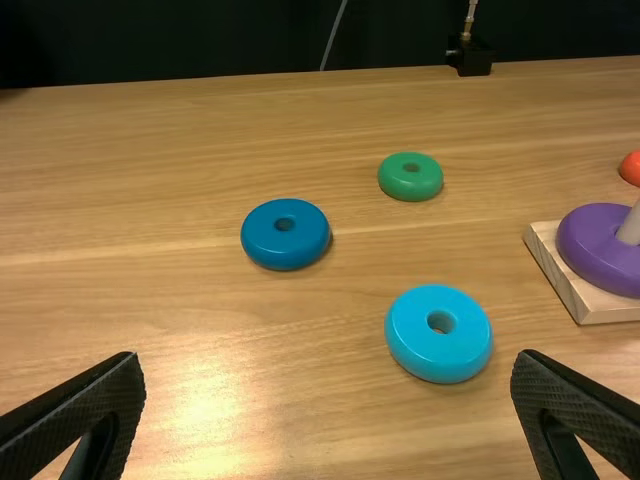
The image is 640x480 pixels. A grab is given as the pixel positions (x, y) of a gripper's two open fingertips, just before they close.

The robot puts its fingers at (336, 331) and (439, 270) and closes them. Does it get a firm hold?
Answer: No

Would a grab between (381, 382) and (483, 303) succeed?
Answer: Yes

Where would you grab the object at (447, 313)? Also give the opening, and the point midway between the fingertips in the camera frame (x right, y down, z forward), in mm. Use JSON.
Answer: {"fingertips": [[370, 315], [506, 366]], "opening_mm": 83, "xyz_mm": [67, 61, 235]}

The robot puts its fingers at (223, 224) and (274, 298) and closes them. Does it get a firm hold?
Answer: No

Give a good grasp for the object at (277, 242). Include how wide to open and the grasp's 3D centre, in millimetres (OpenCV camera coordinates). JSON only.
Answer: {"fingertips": [[228, 246], [343, 233]], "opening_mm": 88, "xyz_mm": [-28, 1, 302]}

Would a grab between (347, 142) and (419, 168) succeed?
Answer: No

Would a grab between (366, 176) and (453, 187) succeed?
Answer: Yes

